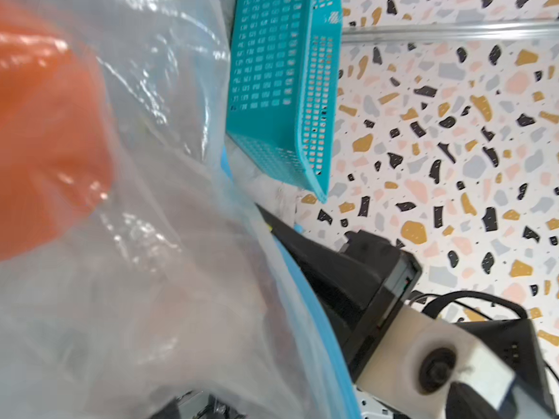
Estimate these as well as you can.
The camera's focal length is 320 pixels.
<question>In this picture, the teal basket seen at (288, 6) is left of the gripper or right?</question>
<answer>I'm going with left.</answer>
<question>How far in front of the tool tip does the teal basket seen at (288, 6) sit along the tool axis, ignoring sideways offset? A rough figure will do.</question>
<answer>That'd be 36 cm.</answer>
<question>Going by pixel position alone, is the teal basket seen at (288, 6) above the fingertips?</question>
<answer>Yes.</answer>
